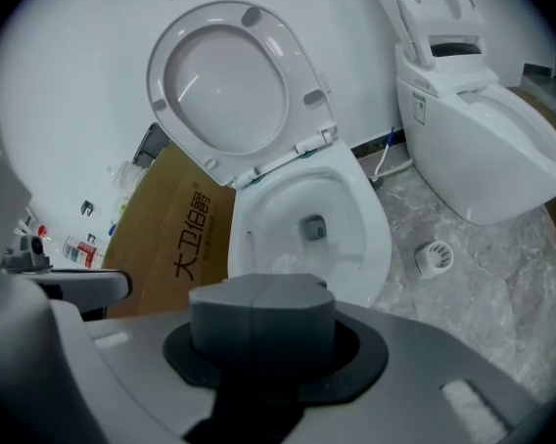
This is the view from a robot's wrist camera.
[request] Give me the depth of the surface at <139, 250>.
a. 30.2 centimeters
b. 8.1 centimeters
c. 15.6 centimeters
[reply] a.
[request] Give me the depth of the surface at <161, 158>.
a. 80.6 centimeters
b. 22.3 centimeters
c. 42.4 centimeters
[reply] c.
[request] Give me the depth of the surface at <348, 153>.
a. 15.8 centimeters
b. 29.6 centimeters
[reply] b.
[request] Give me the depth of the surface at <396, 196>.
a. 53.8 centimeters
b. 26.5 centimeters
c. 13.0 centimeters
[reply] a.
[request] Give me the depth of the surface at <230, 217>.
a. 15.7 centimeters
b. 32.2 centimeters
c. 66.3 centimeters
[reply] c.
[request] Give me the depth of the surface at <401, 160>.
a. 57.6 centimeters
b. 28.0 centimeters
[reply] a.
